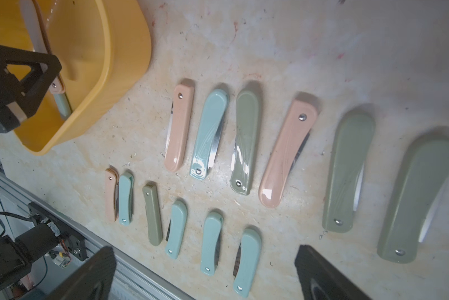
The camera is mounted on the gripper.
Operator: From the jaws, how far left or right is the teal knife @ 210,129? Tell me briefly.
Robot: Looks like 0.001 m right.
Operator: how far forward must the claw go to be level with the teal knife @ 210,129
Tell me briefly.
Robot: The teal knife @ 210,129: 0.115 m.
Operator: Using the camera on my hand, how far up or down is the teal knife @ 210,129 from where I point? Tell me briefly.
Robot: Moving 0.013 m up aligns it.
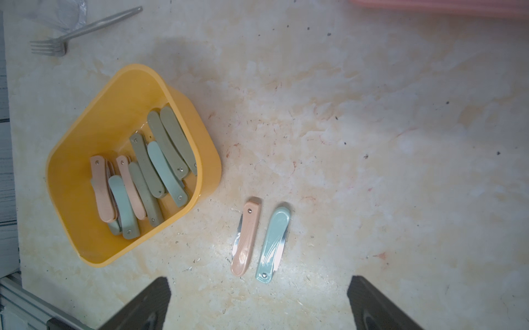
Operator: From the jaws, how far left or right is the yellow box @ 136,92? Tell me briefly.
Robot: Looks like 0.152 m left.
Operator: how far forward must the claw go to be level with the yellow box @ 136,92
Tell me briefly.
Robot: The yellow box @ 136,92: 0.177 m.
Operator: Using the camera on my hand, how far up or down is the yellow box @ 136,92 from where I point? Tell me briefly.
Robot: Moving 0.071 m up aligns it.
